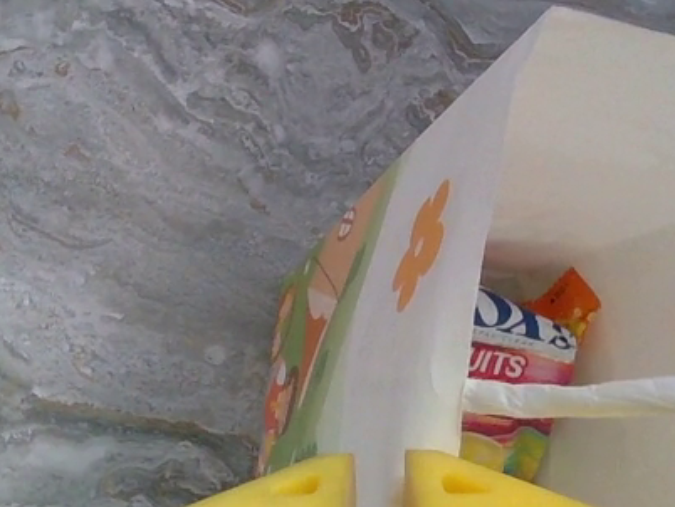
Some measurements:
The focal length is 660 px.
est. distance the packet located at 518,360 to the surface at 44,187 ... 24.6 cm
depth reading for the packet located at 518,360 ... 27.8 cm
the surface at 167,114 observed depth ... 36.1 cm
line length the surface at 351,460 to the surface at 232,480 ... 26.4 cm
less depth (the surface at 351,460 vs the surface at 232,480) ... the surface at 351,460
depth reading for the surface at 615,365 ... 26.7 cm
